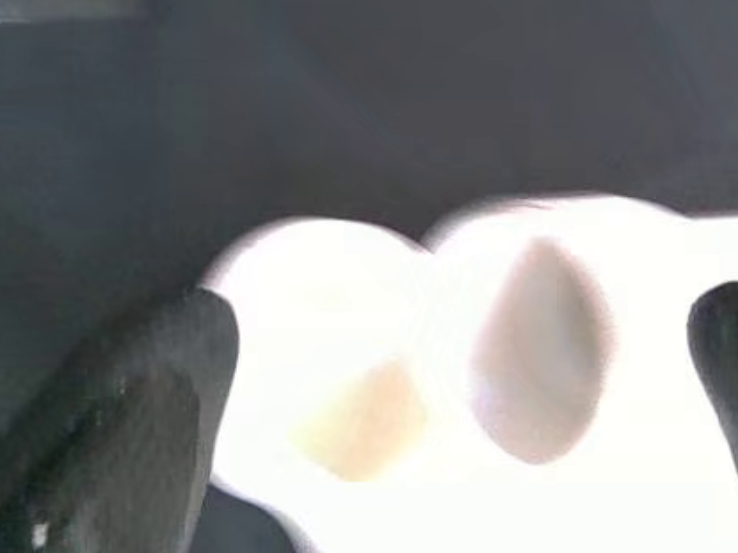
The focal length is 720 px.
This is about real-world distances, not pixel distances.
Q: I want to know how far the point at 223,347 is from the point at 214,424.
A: roughly 0.010m
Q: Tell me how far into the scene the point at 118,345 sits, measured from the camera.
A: roughly 0.079m
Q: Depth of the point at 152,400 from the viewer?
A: roughly 0.076m
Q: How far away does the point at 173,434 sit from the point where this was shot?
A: roughly 0.081m
